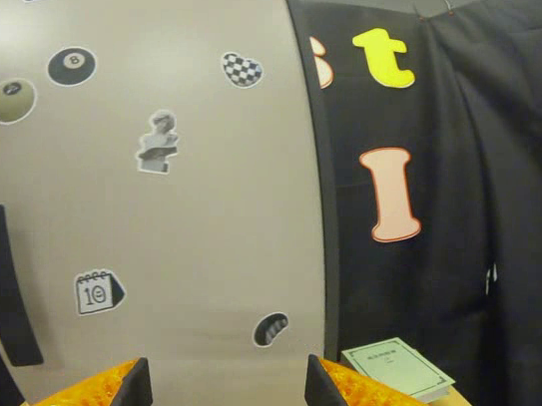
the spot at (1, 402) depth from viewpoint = 0.592 m
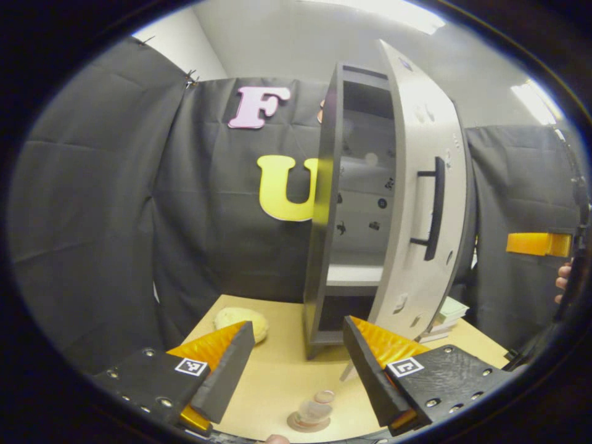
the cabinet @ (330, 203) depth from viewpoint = 0.415 m
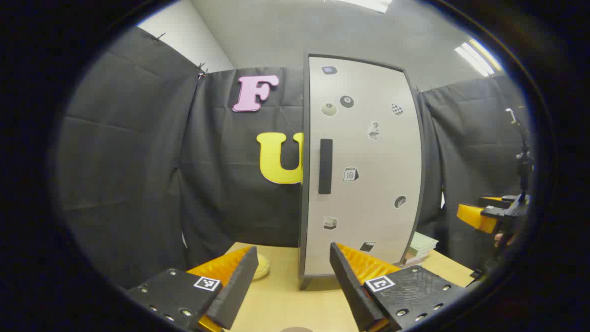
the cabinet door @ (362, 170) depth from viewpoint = 0.400 m
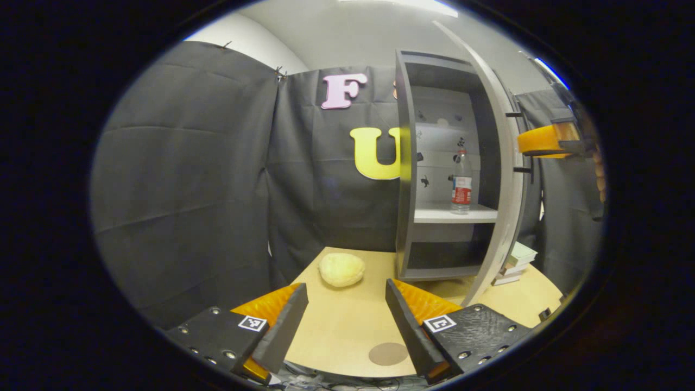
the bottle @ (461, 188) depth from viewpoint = 0.458 m
